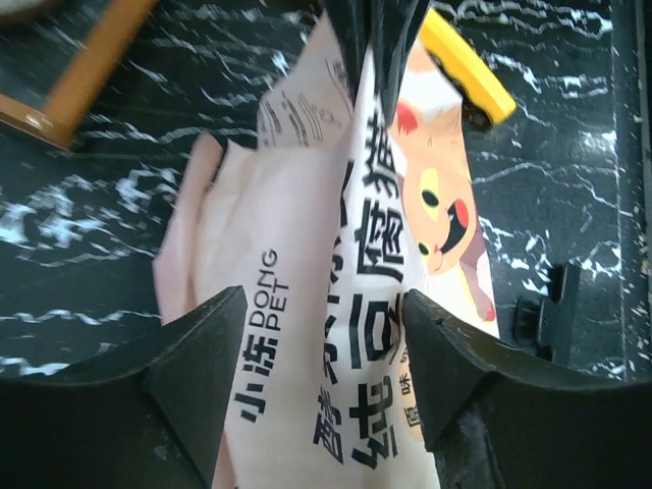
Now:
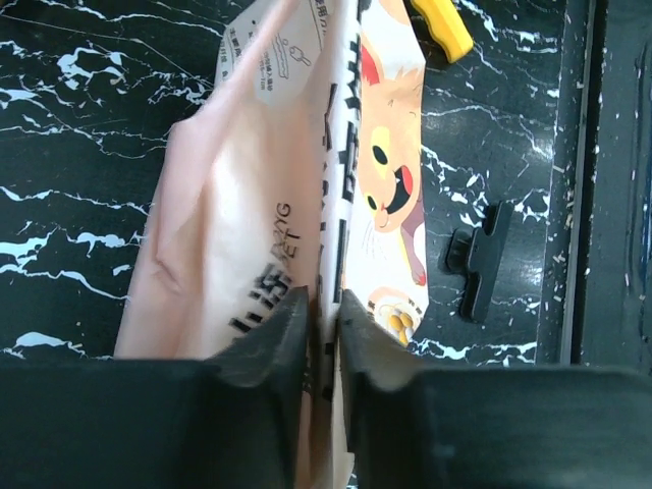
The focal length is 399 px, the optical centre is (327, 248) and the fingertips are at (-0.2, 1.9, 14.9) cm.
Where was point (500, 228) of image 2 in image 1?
[569, 292]
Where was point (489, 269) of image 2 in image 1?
[562, 337]
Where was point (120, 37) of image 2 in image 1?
[168, 153]
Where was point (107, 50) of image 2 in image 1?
[158, 169]
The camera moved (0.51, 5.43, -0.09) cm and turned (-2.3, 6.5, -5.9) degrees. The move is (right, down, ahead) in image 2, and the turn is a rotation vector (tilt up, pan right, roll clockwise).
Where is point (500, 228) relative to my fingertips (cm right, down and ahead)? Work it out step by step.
Same point in image 1: (569, 292)
Lens distortion: small
With the camera's turn undone = (569, 292) rotated by (2.3, -6.5, 5.9) degrees = (505, 295)
Disparity in y = 295 - 228 = 67 px
Pixels from centre = 295 - 248 = 47 px
Depth = (focal length × move down - pixels from centre × move ahead) / disparity = (399 × 5.43 - 47 × (-0.09)) / 67 = (2166.57 - (-4.23)) / 67 = 2170.8 / 67 = 32.4 cm
Right of the camera ≈ 14.2 cm
Down from the camera ≈ -1.6 cm
From the fingertips = (right, down, depth) - fingertips = (14.2, -1.6, 32.4) - (-0.2, 1.9, 14.9) = (14.4, -3.5, 17.5) cm
Is that point where the fingertips would close? no
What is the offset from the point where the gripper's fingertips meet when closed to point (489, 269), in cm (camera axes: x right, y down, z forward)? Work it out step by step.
Same point in image 1: (562, 337)
Lens distortion: small
With the camera's turn undone = (562, 337) rotated by (2.3, -6.5, 5.9) degrees = (494, 336)
Disparity in y = 336 - 269 = 67 px
Pixels from centre = 336 - 248 = 88 px
Depth = (focal length × move down - pixels from centre × move ahead) / disparity = (399 × 5.43 - 88 × (-0.09)) / 67 = (2166.57 - (-7.92)) / 67 = 2174.49 / 67 = 32.5 cm
Right of the camera = (x - centre x) × depth / focal length = (489 - 327) × 32.5 / 399 = 13.2 cm
Down from the camera = (y - centre y) × depth / focal length = (269 - 248) × 32.5 / 399 = 1.7 cm
From the fingertips = (right, down, depth) - fingertips = (13.2, 1.7, 32.5) - (-0.2, 1.9, 14.9) = (13.4, -0.2, 17.6) cm
Is that point where the fingertips would close? no
